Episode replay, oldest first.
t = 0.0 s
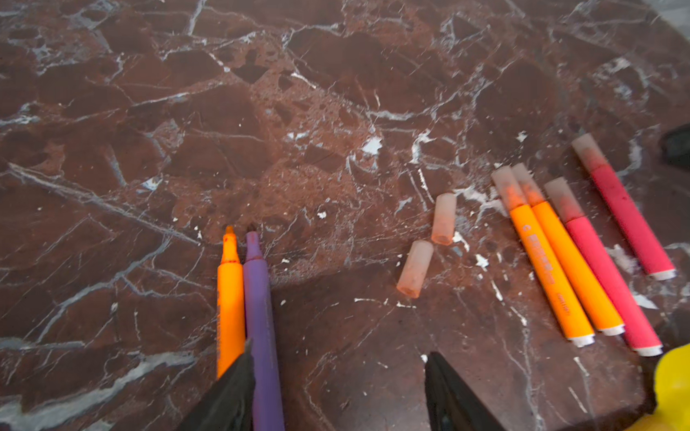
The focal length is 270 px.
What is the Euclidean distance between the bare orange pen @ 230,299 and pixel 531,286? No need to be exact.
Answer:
about 22 cm
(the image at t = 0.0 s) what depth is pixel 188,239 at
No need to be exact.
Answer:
about 18 cm
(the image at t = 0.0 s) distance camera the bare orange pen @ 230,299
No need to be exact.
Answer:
about 16 cm
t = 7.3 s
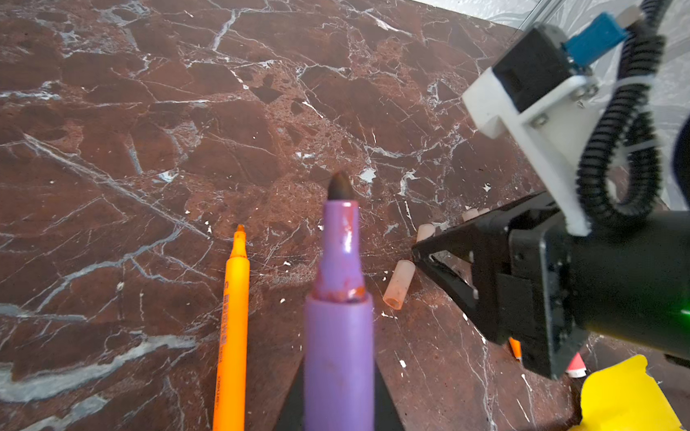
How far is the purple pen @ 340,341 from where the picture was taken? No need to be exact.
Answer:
about 5 cm
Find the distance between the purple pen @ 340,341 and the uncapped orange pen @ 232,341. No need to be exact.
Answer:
about 13 cm
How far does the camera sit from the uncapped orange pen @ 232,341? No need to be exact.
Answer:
about 16 cm
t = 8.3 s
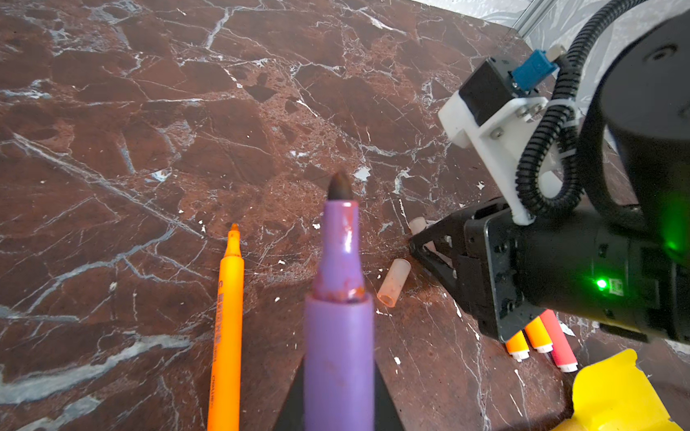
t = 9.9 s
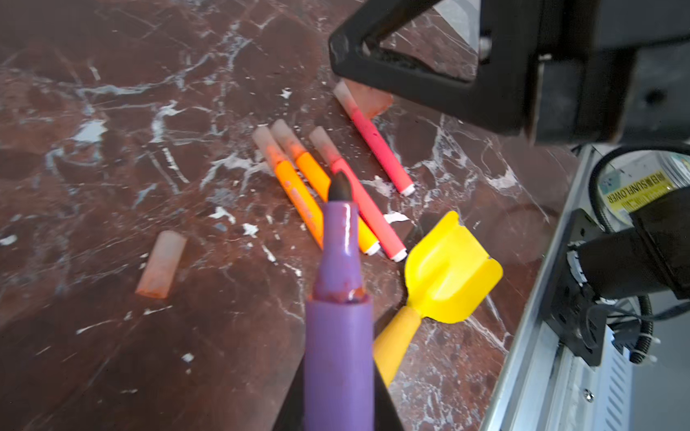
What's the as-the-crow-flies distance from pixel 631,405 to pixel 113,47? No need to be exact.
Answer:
about 57 cm
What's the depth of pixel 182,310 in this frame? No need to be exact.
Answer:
about 17 cm
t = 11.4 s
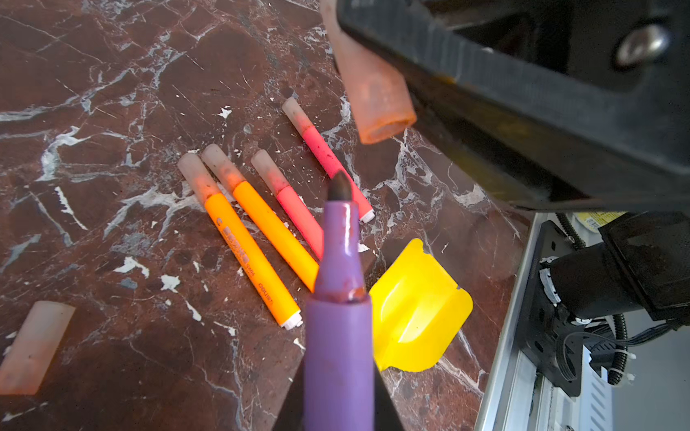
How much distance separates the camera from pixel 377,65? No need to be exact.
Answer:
about 7 cm
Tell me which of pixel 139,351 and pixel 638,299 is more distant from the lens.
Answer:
pixel 638,299
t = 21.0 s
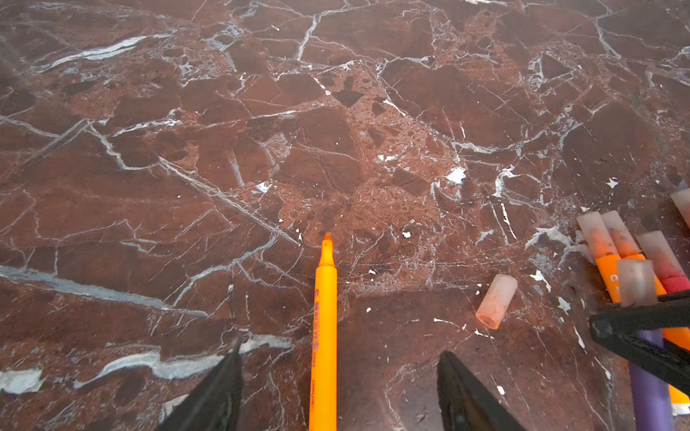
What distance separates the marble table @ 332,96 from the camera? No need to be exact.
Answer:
about 28 cm
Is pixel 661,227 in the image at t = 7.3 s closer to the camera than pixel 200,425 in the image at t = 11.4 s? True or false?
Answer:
true
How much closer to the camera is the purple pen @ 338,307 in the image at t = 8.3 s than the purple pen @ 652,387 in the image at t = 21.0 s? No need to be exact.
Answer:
11 cm
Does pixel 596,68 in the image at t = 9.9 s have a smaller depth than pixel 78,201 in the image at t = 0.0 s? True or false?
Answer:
true
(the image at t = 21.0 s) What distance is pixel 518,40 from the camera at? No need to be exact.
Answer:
about 35 cm
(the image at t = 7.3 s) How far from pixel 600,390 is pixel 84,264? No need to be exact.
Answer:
about 40 cm
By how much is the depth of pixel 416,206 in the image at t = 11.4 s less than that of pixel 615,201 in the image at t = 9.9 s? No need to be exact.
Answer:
13 cm
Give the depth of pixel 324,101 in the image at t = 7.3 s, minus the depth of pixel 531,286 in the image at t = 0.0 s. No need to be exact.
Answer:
9 cm
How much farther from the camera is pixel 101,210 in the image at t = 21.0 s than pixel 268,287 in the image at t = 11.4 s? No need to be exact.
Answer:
3 cm
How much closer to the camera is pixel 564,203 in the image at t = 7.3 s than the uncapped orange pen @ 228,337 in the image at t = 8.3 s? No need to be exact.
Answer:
4 cm
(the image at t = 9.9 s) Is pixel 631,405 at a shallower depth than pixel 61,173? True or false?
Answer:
false
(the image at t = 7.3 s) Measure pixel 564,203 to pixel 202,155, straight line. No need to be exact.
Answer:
about 24 cm
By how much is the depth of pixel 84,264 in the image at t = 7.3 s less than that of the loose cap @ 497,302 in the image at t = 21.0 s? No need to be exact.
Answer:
3 cm
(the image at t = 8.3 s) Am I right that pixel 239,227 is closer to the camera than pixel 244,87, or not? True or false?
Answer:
true
